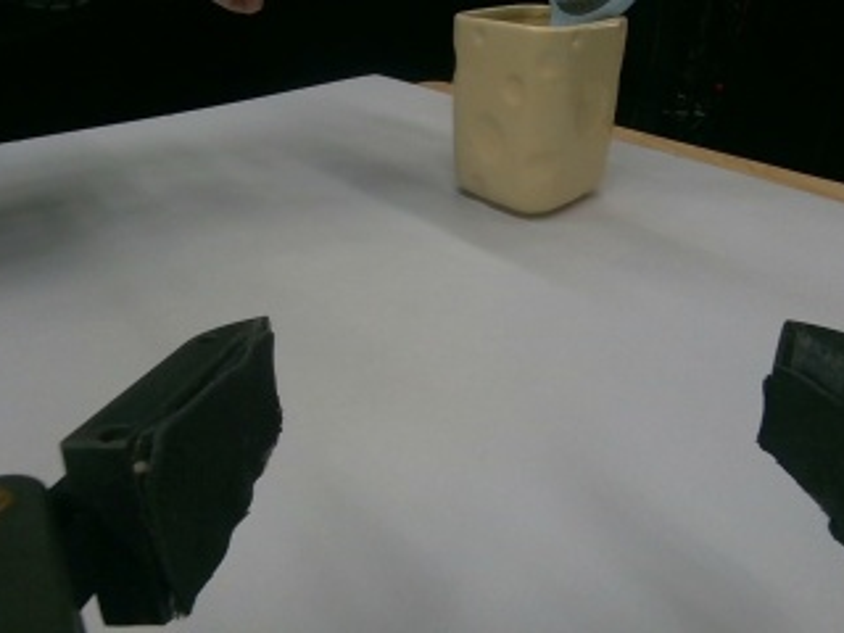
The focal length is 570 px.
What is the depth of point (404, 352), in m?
0.254
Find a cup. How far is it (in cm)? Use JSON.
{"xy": [536, 75], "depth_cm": 31.2}
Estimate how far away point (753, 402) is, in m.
0.227
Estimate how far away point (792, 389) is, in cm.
8.7
